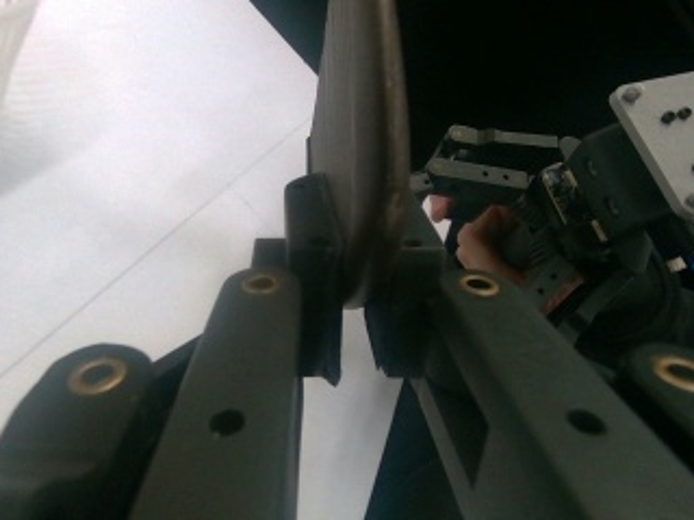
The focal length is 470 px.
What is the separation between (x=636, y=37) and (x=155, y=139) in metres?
1.037

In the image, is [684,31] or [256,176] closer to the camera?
[256,176]

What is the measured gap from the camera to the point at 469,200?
23.7 cm

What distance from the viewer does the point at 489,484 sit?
64 mm

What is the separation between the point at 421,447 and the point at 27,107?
0.340 metres

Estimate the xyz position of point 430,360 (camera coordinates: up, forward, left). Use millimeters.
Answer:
(-19, 88, -15)

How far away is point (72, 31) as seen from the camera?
0.995ft

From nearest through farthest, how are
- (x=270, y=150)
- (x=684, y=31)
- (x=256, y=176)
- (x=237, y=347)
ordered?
(x=237, y=347), (x=256, y=176), (x=270, y=150), (x=684, y=31)

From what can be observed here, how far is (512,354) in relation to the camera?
6.5cm

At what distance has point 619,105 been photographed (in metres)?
0.196

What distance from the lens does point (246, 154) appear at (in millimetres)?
369

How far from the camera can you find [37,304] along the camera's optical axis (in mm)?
208

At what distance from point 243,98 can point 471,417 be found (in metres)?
0.385

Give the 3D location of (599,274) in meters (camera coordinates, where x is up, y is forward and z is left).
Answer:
(-0.007, 0.228, -0.117)

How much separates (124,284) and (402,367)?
201mm

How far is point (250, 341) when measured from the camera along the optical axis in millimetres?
66

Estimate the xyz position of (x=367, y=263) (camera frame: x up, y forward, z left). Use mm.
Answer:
(-1, 81, -3)

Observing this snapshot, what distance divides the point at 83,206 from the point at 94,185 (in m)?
0.018

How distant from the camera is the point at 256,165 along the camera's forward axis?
0.373 m

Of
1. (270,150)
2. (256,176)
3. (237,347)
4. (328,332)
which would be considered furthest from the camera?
(270,150)

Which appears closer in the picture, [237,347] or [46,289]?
[237,347]

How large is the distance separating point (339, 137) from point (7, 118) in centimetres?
24.3
